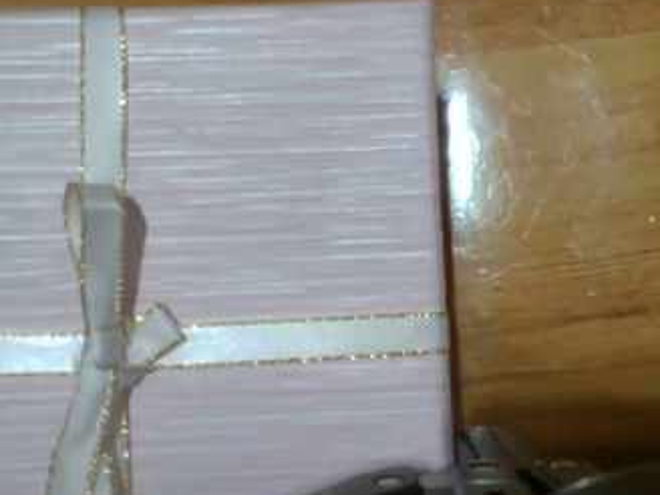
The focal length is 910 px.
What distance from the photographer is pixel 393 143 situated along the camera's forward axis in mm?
192

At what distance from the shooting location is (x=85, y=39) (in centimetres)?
19.6

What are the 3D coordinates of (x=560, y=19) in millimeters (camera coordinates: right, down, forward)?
(70, -70, 277)

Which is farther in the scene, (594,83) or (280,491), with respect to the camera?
(594,83)

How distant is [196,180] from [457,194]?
0.110m

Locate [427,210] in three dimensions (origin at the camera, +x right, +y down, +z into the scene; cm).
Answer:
(2.1, -0.8, 19.1)

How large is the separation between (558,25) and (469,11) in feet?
0.089

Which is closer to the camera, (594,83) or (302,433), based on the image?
(302,433)

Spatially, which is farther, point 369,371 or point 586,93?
point 586,93

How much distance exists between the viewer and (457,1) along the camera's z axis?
283 millimetres

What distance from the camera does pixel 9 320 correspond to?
0.197 metres

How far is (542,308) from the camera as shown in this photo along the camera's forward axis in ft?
0.906

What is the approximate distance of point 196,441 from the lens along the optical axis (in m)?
0.195

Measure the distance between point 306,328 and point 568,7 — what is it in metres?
0.147

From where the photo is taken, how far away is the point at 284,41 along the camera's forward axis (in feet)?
0.633

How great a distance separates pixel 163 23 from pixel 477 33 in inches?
4.71

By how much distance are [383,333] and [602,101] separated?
127 millimetres

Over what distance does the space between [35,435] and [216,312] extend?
0.047m

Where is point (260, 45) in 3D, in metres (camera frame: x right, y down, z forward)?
(-0.015, -0.043, 0.193)

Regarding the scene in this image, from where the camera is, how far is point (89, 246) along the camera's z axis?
195 mm

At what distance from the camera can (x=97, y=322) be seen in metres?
0.194
